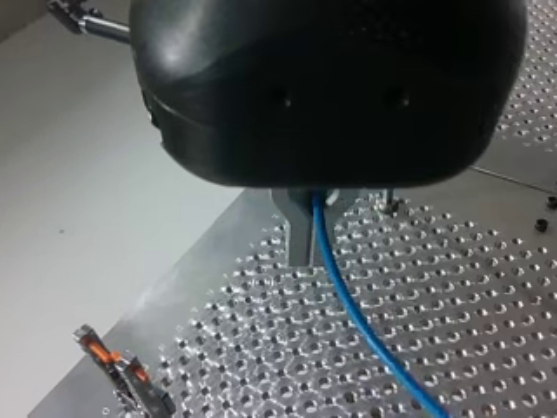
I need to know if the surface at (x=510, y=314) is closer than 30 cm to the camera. No.
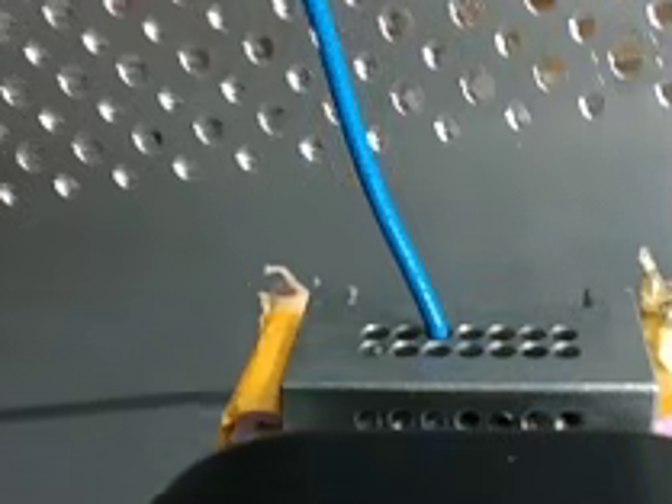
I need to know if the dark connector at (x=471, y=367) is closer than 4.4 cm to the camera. No.
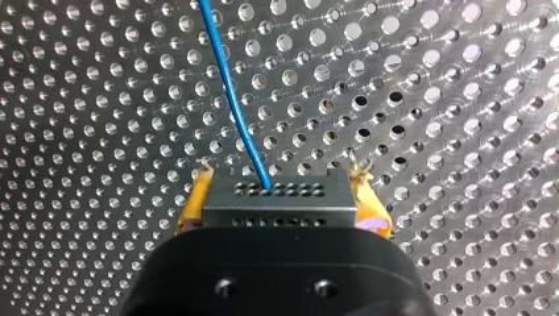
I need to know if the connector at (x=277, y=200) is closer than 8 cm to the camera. No.
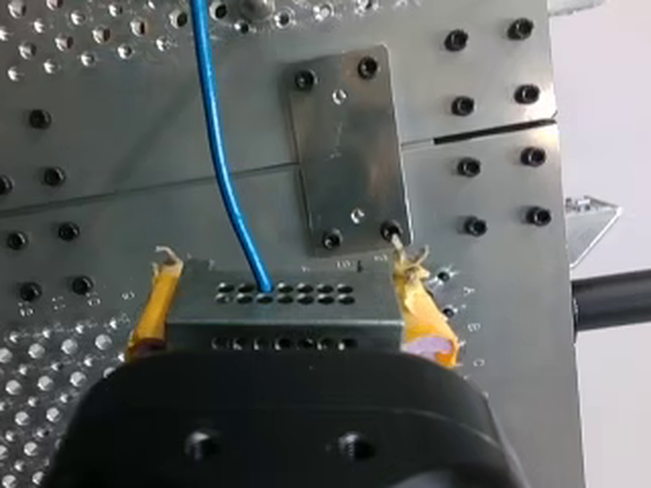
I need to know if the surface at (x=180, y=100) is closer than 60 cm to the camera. Yes.
